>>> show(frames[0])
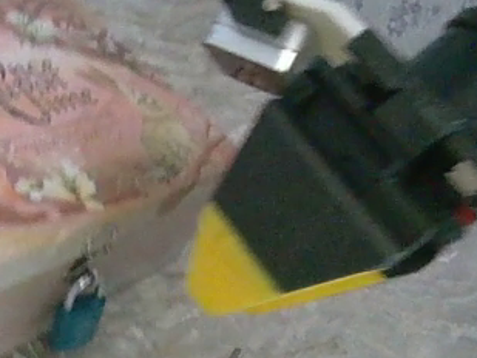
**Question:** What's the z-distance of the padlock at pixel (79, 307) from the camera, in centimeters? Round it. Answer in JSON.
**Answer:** {"estimate_cm": 27}

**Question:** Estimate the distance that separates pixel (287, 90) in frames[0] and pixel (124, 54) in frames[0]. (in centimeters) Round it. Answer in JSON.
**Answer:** {"estimate_cm": 22}

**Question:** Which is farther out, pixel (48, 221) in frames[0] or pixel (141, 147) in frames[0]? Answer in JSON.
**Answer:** {"estimate": "pixel (141, 147) in frames[0]"}

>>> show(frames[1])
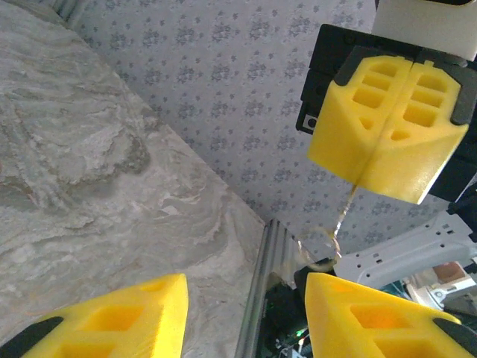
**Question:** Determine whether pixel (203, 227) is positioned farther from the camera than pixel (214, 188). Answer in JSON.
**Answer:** {"estimate": false}

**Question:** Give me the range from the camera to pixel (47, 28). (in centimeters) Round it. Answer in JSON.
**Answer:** {"estimate_cm": 59}

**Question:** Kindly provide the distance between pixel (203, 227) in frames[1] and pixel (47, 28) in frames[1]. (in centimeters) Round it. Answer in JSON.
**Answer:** {"estimate_cm": 51}

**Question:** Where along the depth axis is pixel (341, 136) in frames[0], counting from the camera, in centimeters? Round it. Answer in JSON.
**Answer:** {"estimate_cm": 17}

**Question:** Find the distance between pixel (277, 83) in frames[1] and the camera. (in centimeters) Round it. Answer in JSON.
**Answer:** {"estimate_cm": 65}

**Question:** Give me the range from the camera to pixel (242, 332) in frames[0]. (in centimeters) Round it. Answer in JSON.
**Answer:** {"estimate_cm": 36}

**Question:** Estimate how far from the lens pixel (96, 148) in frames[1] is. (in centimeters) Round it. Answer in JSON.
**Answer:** {"estimate_cm": 47}

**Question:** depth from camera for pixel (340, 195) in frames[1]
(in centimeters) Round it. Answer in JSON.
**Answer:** {"estimate_cm": 73}

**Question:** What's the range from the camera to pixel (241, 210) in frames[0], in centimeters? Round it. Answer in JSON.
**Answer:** {"estimate_cm": 17}

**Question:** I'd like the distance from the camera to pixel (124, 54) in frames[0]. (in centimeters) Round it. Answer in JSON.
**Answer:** {"estimate_cm": 37}

